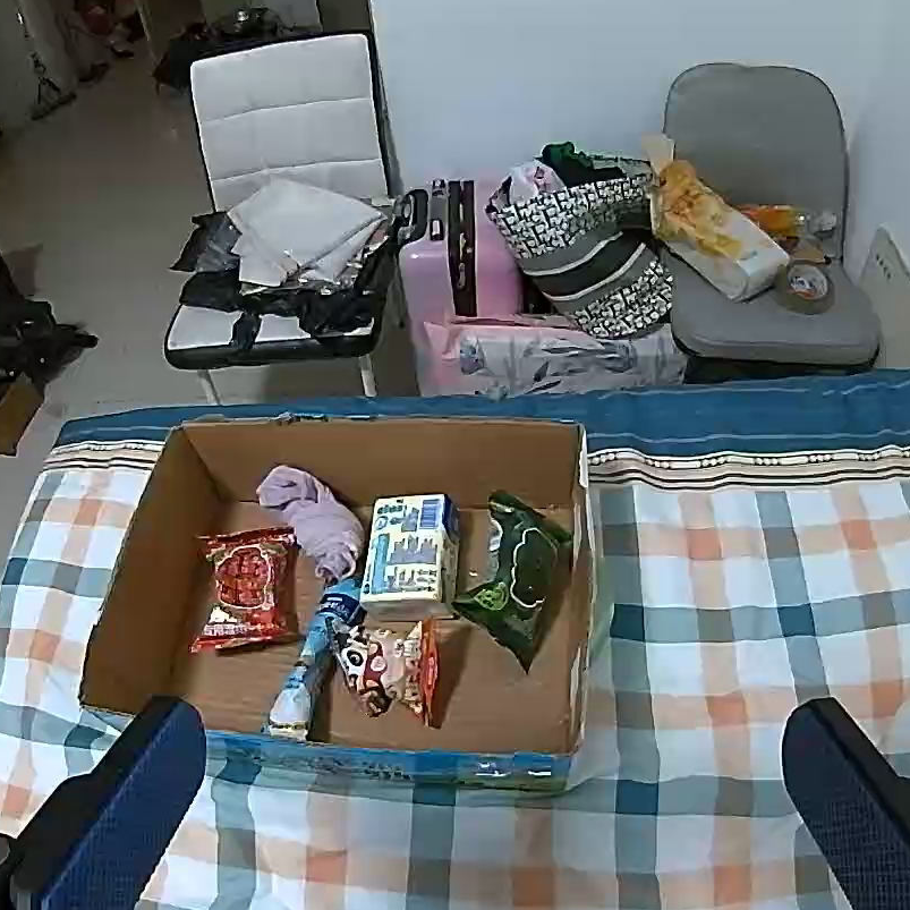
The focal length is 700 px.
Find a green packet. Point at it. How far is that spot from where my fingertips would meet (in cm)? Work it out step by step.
Where the fingertips would meet: pixel (495, 694), depth ≈ 12.9 cm
Green packet: pixel (515, 578), depth ≈ 49.3 cm
Ahead = object depth - fingertip depth = 49.3 - 12.9 = 36.4 cm
Right of the fingertips ≈ 1.7 cm
Down from the fingertips ≈ 1.8 cm
Distance = √(ahead² + right² + down²) = √(36.4² + 1.7² + 1.8²) = 36.5 cm
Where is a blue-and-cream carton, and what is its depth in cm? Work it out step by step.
Position in the image: (409, 567)
Opposite edges: (367, 548), (458, 559)
Span in pixels = √((458 - 367)² + (559 - 548)²) = 92 px
Physical span ≈ 7.1 cm
Depth = focal length · physical span / span in pixels = 700 · 7.1 / 92 = 54.0 cm
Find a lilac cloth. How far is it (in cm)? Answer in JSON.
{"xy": [322, 516], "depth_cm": 55.7}
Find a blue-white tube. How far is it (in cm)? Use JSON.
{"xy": [307, 669], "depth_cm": 49.5}
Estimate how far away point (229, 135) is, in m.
1.253
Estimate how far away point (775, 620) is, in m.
0.526
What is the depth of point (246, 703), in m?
0.506
